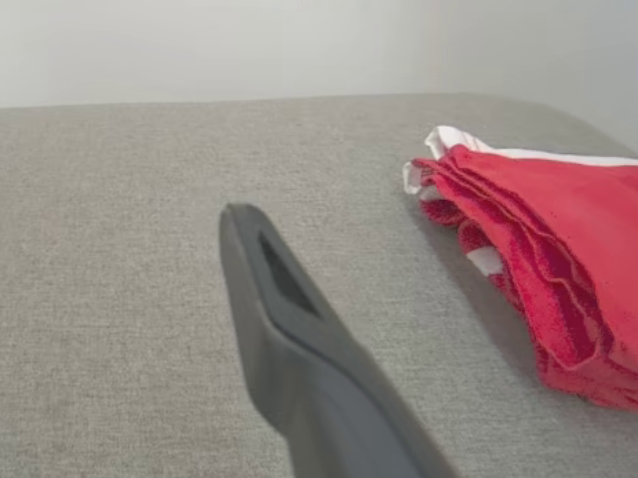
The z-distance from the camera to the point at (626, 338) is 247mm.
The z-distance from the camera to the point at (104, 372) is 243mm.
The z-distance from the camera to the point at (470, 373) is 280mm.
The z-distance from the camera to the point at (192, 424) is 234mm.
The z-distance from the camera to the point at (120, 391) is 238mm.
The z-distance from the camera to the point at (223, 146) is 406mm.
